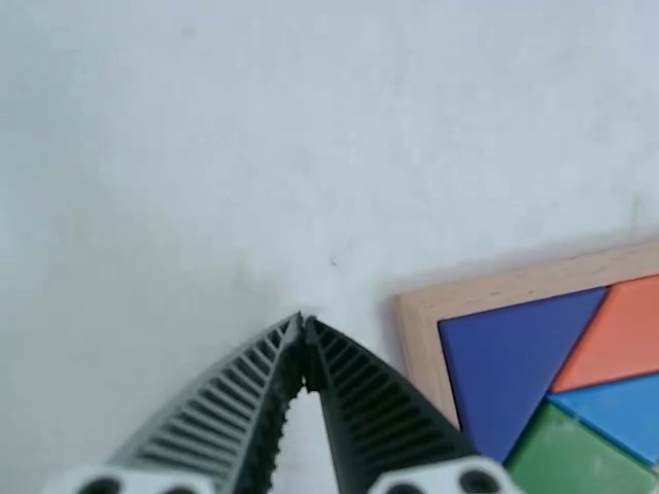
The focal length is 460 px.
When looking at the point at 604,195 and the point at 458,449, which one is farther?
the point at 604,195

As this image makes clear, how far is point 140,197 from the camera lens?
14.8 cm

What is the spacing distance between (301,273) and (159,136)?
63 millimetres

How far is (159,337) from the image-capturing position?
146mm

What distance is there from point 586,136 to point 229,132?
4.32 inches

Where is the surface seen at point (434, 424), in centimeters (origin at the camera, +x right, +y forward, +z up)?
(1.8, 8.2, -3.0)

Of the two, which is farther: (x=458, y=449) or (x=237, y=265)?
(x=237, y=265)

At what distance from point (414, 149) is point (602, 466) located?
10.6 centimetres

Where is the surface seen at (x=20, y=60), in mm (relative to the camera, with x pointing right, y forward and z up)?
(-103, 153, 63)

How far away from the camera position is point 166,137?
0.488 feet

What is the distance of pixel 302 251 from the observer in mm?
145

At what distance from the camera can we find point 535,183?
14.1cm

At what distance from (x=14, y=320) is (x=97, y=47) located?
92 millimetres

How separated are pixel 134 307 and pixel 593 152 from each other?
14.9 centimetres

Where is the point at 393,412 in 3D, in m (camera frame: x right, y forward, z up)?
(0.012, 0.087, -0.030)

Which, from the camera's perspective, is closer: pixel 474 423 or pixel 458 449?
pixel 458 449

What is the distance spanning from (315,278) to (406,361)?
0.038m

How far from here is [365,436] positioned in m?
0.084

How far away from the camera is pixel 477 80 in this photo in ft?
0.472

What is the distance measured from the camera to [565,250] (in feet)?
0.459

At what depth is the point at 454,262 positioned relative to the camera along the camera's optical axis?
0.467ft
